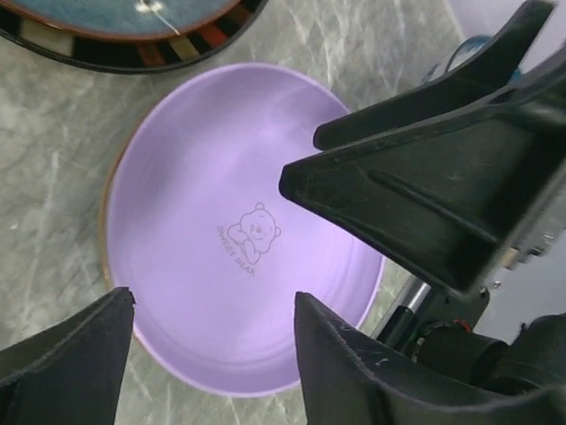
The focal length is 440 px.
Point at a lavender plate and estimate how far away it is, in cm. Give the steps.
Location: (213, 253)
Edge pixels: (197, 76), (273, 391)
Size in the image = √((273 − 197)² + (391 − 76)²) = 324 px
Physical size ≈ 19.3 cm
Distance = focal length × physical size / size in the image = 440 × 19.3 / 324 = 26.2 cm
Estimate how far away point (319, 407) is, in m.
0.10
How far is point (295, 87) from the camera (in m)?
0.28
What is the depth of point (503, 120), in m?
0.13
